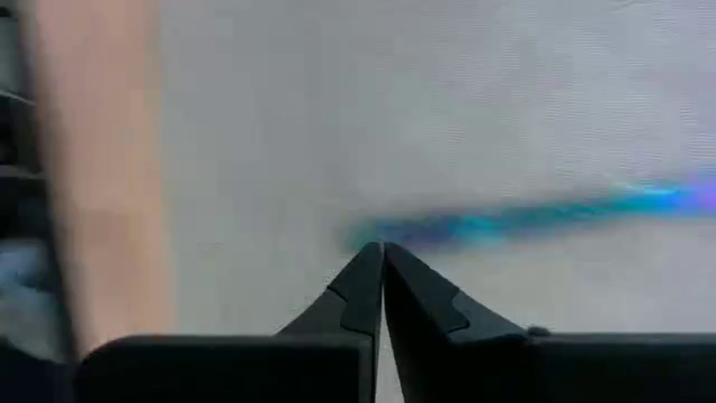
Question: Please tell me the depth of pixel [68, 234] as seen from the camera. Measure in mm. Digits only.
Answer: 185

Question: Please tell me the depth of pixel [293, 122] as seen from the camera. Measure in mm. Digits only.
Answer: 169

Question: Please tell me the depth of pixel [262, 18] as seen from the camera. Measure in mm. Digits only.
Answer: 175

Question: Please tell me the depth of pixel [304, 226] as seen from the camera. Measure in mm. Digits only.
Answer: 166

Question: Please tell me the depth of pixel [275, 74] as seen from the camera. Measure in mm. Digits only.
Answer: 172

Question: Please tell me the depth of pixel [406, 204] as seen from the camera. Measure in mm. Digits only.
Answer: 159

